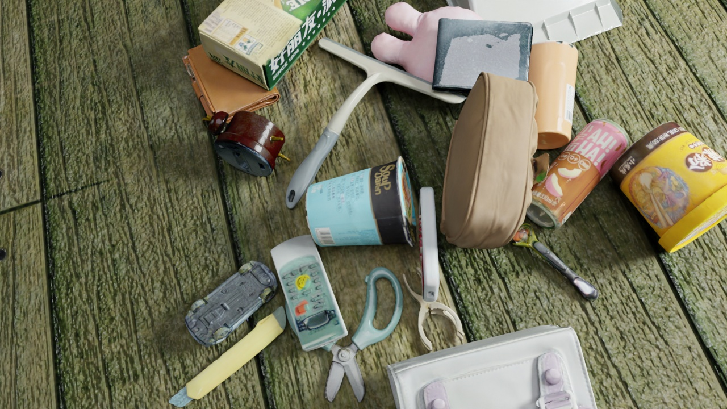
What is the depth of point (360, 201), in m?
0.58
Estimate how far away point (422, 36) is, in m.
0.69
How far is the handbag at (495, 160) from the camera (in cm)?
61.2
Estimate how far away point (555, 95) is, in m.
0.64
